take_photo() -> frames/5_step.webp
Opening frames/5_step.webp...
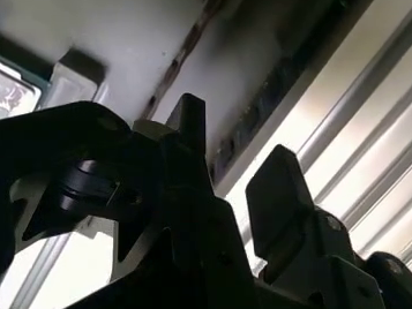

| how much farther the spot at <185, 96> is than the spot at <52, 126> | 46 millimeters |
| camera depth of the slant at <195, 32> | 171 millimeters |
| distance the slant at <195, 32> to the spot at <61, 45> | 52 millimeters |
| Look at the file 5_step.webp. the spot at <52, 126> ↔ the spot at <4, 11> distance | 98 millimeters |
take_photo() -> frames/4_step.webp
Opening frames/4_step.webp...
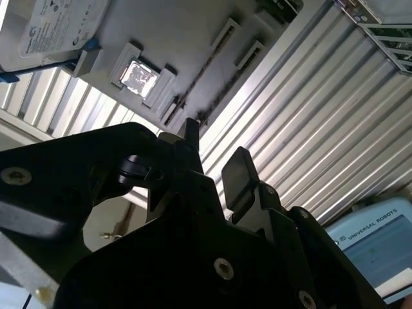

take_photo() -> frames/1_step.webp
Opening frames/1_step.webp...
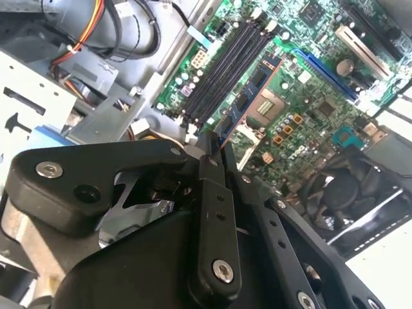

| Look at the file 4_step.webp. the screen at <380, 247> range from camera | 401 millimeters |
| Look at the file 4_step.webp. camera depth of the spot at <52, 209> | 63 millimeters |
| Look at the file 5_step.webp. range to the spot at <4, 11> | 172 millimeters |
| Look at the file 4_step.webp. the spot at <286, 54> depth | 300 millimeters |
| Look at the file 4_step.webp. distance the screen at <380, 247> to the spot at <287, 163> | 211 millimeters |
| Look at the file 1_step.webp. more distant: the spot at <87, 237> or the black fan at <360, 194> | the black fan at <360, 194> |
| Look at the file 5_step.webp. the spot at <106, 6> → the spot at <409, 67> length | 123 millimeters |
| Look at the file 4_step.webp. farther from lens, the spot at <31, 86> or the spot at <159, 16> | the spot at <31, 86> |
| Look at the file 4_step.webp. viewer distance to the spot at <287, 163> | 369 millimeters |
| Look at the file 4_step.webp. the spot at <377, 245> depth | 399 millimeters |
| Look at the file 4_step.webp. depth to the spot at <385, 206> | 369 millimeters |
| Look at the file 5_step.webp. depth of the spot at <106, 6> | 170 millimeters |
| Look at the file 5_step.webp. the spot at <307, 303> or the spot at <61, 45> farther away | the spot at <61, 45> |
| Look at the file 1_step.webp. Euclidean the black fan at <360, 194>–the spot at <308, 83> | 145 millimeters |
